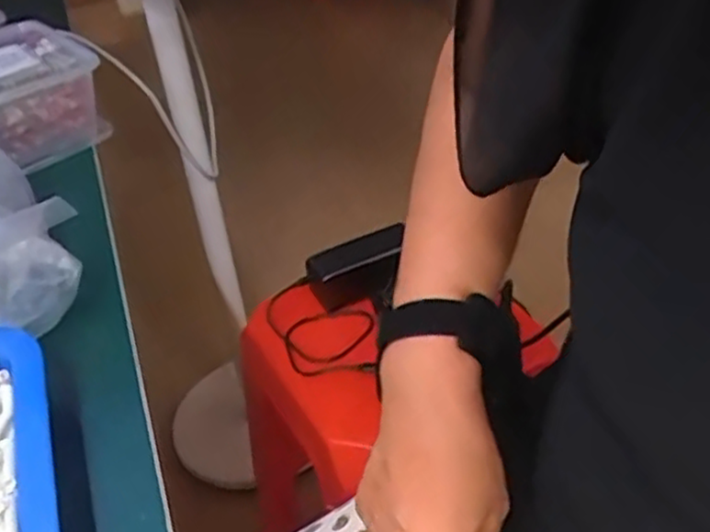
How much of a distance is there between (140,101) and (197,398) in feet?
1.674

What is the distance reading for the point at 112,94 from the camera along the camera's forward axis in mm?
1081

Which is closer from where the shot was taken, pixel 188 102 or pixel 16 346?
pixel 16 346

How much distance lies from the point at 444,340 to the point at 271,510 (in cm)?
78.6

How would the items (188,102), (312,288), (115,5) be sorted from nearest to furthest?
(312,288) < (188,102) < (115,5)

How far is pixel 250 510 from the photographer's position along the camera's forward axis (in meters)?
1.149

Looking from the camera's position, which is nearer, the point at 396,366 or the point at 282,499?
the point at 396,366

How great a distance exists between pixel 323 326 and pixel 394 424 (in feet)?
1.296

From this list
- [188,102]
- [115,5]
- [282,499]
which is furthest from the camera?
[115,5]

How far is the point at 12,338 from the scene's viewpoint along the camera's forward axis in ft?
1.247

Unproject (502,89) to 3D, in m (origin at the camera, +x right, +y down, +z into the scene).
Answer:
(0.065, -0.078, 0.323)

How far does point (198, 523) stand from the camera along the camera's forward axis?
1.128 meters

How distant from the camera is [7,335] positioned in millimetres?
380

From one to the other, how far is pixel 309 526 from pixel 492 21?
1.243 feet

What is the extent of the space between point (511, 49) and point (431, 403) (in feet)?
0.620

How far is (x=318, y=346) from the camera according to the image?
773 mm

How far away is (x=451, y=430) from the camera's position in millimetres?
394

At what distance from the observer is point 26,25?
0.622 metres

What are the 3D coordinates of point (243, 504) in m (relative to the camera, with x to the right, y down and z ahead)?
(-0.175, 0.378, 1.157)

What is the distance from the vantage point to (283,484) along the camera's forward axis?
1.101 m

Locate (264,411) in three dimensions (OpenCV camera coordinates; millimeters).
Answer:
(-127, 206, 1036)

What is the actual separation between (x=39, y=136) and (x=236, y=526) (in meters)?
0.743

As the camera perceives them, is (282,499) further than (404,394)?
Yes
